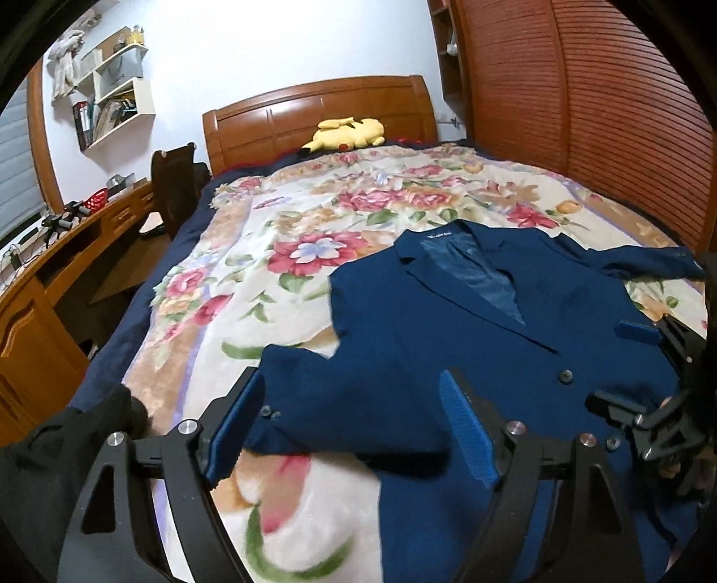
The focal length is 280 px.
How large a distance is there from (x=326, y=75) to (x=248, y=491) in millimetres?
1776

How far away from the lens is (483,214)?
55.3 cm

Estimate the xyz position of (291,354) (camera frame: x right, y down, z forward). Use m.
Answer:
(-0.068, 0.057, 0.304)

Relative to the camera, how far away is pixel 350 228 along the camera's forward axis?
587 millimetres

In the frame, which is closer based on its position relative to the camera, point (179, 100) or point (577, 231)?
point (577, 231)

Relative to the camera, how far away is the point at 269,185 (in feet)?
3.475

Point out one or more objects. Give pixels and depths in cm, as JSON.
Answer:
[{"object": "yellow plush", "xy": [345, 132], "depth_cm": 119.5}, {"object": "floral blanket", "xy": [314, 233], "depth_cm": 58.8}]

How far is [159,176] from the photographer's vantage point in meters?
0.731

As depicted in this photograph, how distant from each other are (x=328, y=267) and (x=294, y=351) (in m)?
0.196

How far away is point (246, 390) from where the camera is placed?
9.2 cm

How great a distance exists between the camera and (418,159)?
104.6 cm

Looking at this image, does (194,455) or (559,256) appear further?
(559,256)

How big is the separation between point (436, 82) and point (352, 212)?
1.397m

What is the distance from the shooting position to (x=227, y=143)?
1258 millimetres

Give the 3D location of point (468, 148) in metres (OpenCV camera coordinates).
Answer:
(0.588, -0.784, 1.154)

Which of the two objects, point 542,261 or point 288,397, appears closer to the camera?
point 288,397

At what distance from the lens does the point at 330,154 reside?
1.194 m

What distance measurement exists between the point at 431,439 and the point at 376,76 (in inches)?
68.65
